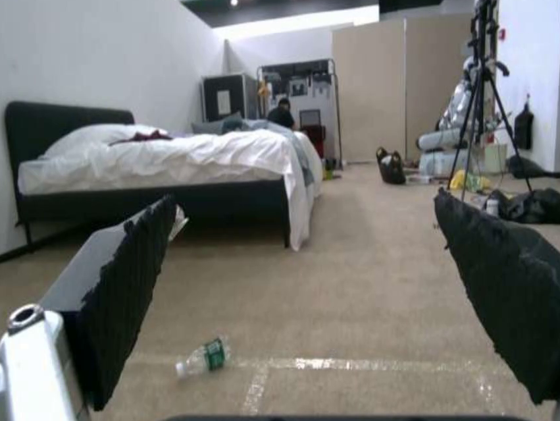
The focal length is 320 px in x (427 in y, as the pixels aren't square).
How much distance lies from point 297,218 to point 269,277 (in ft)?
1.334

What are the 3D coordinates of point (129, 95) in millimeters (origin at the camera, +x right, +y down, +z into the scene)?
(-1749, -1006, 3729)

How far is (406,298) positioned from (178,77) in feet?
15.073

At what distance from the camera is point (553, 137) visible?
3241 mm

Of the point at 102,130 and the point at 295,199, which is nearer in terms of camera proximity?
the point at 295,199

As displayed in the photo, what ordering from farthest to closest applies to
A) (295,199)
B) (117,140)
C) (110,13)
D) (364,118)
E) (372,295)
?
1. (364,118)
2. (110,13)
3. (117,140)
4. (295,199)
5. (372,295)

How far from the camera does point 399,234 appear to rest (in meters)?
2.057

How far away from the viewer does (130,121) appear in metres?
3.689

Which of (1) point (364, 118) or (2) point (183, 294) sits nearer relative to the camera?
(2) point (183, 294)

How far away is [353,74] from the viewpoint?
5781mm

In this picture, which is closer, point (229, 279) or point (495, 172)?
point (229, 279)

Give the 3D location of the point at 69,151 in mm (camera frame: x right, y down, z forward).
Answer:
(-1545, -327, 2347)

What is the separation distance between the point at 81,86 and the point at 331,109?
3989mm

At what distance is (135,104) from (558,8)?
4510 mm

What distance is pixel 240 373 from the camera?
3.239 feet

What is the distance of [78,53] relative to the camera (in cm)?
296.4

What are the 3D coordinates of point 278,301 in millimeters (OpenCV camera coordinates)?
(-6, 292, 1392)

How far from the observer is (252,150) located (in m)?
1.984

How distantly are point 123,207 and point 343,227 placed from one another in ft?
5.041

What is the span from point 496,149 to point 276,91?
3594mm

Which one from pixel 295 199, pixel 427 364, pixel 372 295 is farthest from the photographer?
pixel 295 199

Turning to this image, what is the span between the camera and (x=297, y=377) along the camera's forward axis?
37.54 inches

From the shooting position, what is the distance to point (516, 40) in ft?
12.226
